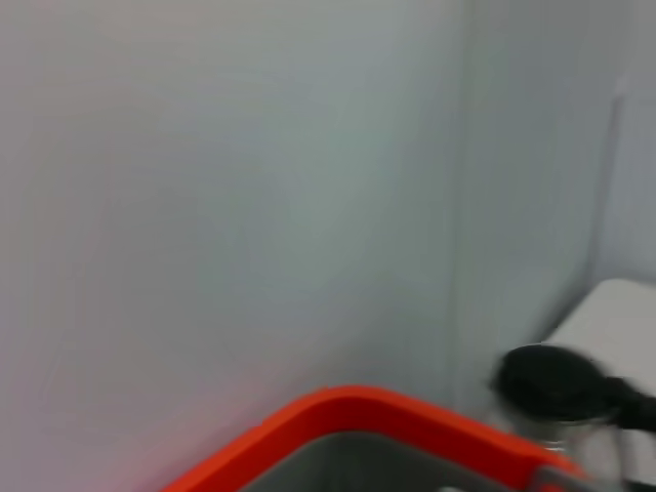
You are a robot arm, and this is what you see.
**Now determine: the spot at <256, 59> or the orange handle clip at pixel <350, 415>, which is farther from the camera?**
the orange handle clip at pixel <350, 415>

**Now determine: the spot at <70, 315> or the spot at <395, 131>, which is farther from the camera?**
the spot at <395, 131>

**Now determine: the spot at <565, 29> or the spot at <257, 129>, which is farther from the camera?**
the spot at <565, 29>

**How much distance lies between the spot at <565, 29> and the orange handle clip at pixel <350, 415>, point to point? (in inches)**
14 in

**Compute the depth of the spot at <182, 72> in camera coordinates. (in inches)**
9 in

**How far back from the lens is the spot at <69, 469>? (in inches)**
10 in

